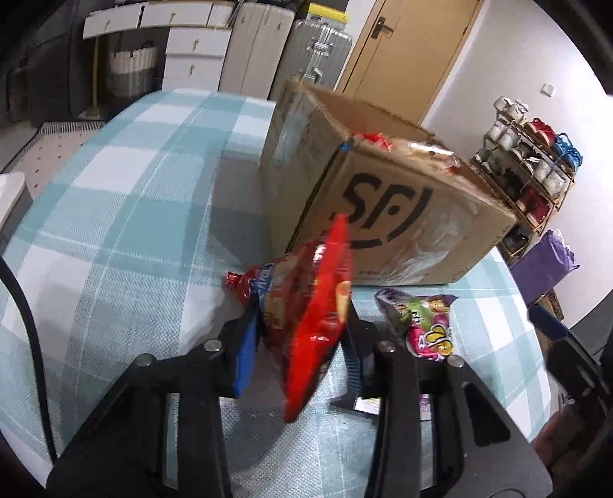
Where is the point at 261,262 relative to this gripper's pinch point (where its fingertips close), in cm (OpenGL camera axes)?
(-2.5, 2.1, -2.4)

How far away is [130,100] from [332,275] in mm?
1847

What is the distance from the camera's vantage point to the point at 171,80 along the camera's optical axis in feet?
3.558

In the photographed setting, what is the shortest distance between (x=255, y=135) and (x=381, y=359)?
0.948 feet

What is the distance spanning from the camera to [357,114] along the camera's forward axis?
198 mm

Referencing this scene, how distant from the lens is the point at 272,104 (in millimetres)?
400

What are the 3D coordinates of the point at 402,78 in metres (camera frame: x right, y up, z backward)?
(0.934, 1.511, -1.637)

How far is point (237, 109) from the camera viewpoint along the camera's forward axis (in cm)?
33.3

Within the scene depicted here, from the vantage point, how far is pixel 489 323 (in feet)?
0.640

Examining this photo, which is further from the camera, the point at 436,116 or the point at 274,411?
the point at 436,116

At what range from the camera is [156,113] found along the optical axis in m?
0.254

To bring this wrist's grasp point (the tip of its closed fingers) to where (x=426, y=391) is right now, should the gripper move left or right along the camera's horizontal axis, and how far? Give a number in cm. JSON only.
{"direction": "right", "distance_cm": 4.3}

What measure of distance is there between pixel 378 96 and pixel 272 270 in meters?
2.251

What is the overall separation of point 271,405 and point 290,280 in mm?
66

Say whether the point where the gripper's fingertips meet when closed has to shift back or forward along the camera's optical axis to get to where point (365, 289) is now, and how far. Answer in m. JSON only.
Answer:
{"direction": "forward", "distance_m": 0.039}

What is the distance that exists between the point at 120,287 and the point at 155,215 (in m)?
0.062

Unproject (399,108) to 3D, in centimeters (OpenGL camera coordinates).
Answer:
(96.7, 131.5, -189.7)

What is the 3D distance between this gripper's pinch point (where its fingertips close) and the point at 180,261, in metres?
0.078

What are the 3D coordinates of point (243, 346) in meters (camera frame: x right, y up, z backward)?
(-0.020, -0.036, -0.074)

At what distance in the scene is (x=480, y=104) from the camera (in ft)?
4.955

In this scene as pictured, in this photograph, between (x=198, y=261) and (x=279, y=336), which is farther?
(x=198, y=261)

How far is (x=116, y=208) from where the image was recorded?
138 millimetres

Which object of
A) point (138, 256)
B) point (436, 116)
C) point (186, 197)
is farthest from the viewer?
point (436, 116)

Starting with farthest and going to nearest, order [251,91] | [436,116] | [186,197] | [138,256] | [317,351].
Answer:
[436,116], [251,91], [186,197], [138,256], [317,351]

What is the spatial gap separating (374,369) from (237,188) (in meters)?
0.177

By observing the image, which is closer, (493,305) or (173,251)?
(173,251)

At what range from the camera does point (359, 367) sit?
67 mm
